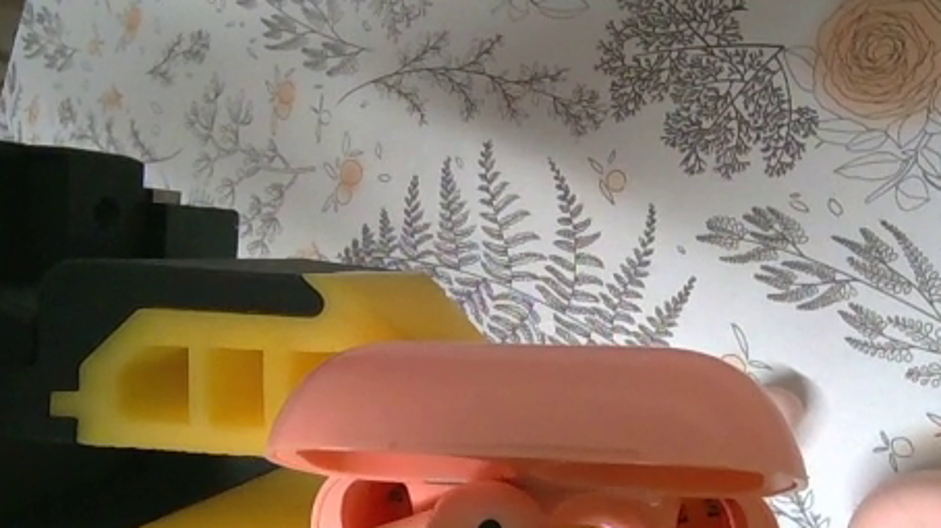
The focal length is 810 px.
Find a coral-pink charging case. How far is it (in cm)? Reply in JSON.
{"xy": [662, 448], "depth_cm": 8.0}
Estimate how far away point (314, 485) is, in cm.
14.4
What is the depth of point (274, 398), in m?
0.11
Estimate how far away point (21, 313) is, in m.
0.11
